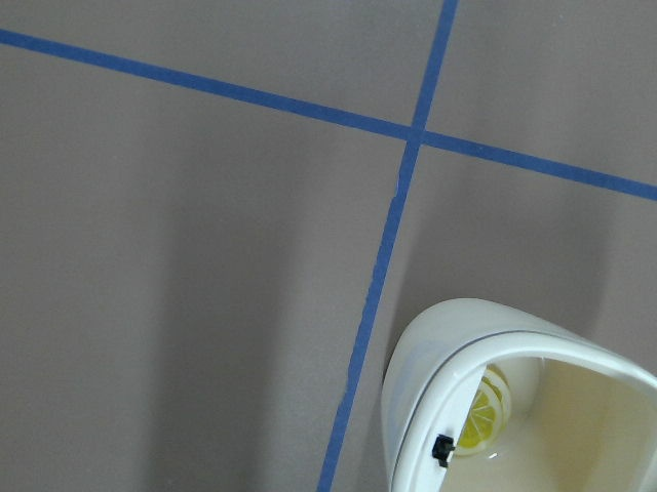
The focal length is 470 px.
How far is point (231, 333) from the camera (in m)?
0.356
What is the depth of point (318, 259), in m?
0.349
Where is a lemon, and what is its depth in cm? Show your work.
Pixel: (489, 412)
Edge pixels: (474, 453), (502, 377)
Size in the image = sqrt((502 - 474)^2 + (453 - 377)^2) = 81 px
Physical size: about 5.8 cm
Depth = focal length * physical size / size in the image = 470 * 5.8 / 81 = 33.7 cm
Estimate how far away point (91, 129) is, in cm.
34.7
